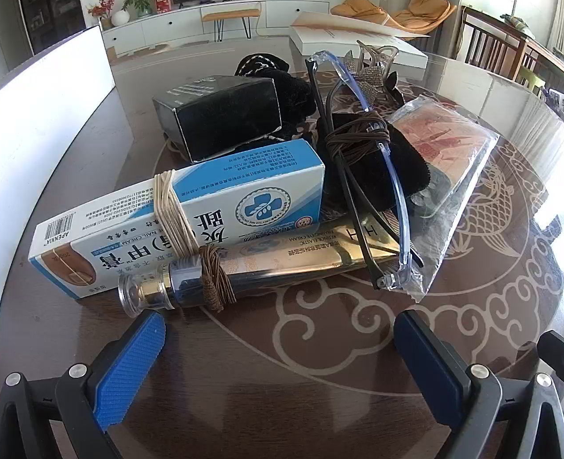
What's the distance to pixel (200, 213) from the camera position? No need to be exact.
Pixel (200, 213) has a depth from the camera of 10 centimetres.
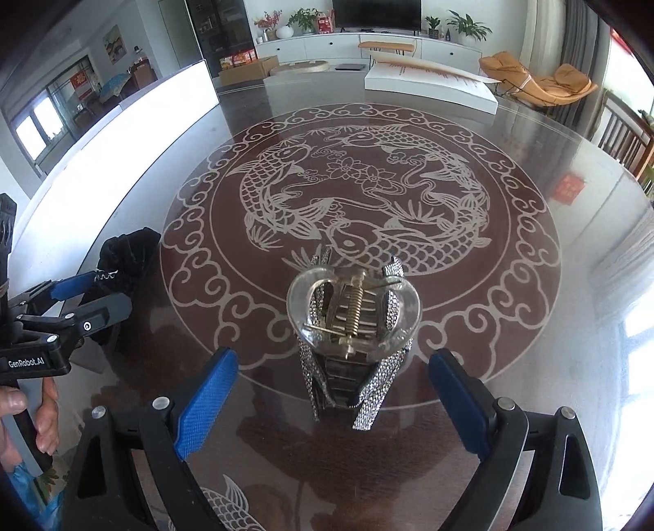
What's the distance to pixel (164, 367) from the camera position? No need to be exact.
Pixel (164, 367) has a depth from the camera of 13 centimetres.
